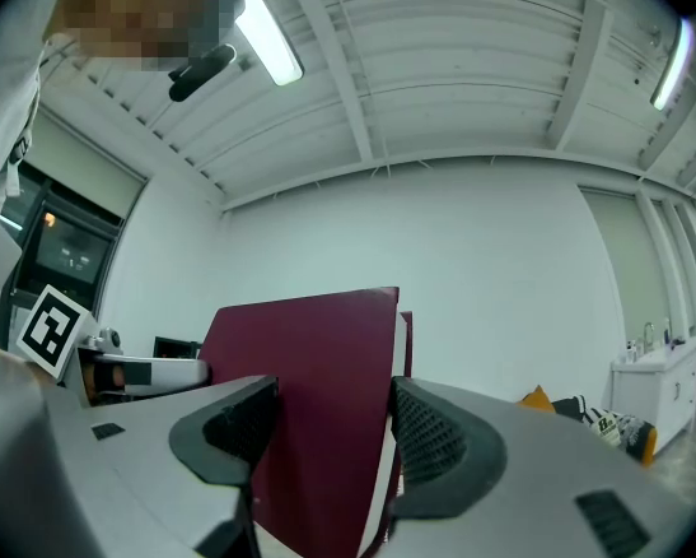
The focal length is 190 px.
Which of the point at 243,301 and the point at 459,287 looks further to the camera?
the point at 243,301

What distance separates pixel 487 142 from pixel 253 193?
98.23 inches

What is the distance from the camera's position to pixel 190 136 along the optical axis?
4.399 feet

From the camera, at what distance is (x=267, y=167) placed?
1.890 metres

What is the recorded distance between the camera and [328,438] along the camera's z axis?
0.096 meters

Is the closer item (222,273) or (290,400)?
(290,400)

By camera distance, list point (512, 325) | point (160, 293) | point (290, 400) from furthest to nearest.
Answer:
point (160, 293)
point (512, 325)
point (290, 400)

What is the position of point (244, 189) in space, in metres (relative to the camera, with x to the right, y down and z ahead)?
(-1.290, -1.148, 2.118)

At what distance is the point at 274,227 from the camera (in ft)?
6.523

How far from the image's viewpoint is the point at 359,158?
166.3 centimetres

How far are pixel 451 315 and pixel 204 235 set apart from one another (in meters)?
2.657

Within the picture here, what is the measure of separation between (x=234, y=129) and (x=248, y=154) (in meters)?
0.328

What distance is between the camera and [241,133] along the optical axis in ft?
4.745

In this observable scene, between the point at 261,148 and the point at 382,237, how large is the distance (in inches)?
60.50

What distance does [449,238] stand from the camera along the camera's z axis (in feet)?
4.583

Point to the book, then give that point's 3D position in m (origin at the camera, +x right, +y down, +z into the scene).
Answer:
(311, 413), at (-0.022, 0.085, 0.105)

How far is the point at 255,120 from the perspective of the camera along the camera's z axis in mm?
1348

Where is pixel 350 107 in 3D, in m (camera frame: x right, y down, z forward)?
(0.035, -1.268, 1.156)
